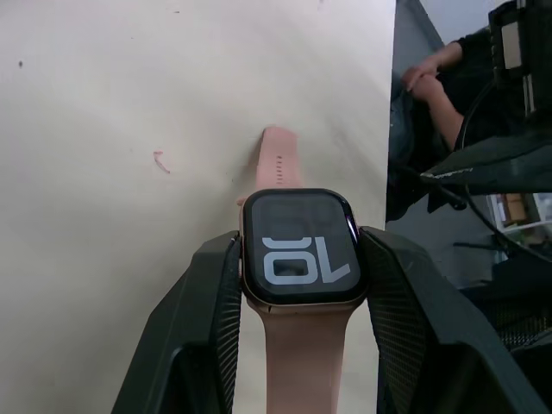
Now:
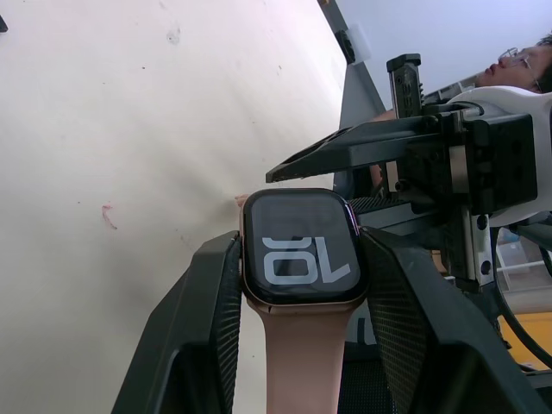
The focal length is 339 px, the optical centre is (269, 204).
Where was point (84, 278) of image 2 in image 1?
[145, 221]
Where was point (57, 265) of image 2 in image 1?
[119, 209]
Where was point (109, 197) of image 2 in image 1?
[159, 142]
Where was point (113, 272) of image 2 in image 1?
[172, 215]
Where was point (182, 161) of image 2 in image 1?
[227, 103]
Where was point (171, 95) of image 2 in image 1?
[207, 36]
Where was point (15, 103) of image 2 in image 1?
[58, 57]
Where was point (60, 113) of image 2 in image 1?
[101, 64]
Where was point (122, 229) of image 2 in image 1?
[176, 174]
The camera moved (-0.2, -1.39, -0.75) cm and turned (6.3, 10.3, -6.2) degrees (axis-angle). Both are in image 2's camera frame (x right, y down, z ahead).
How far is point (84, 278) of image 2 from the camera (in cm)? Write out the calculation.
Match in image 1: (145, 221)
Lens distortion: small
With the camera's turn undone = (145, 221) rotated by (-6.3, -10.3, 6.2) degrees = (65, 244)
Parallax in y = 244 - 278 = -34 px
Pixels from centre = 244 - 204 = 40 px
Depth = (focal length * move down - pixels from centre * move ahead) / parallax = (339 * (-1.39) - 40 * (-0.75)) / (-34) = (-471.21 - (-30)) / (-34) = -441.21 / (-34) = 13.0 cm
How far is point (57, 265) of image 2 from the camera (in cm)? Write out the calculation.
Match in image 1: (119, 209)
Lens distortion: small
With the camera's turn undone = (119, 209) rotated by (-6.3, -10.3, 6.2) degrees = (36, 227)
Parallax in y = 227 - 265 = -38 px
Pixels from centre = 227 - 204 = 23 px
Depth = (focal length * move down - pixels from centre * move ahead) / parallax = (339 * (-1.39) - 23 * (-0.75)) / (-38) = (-471.21 - (-17.25)) / (-38) = -453.96 / (-38) = 11.9 cm
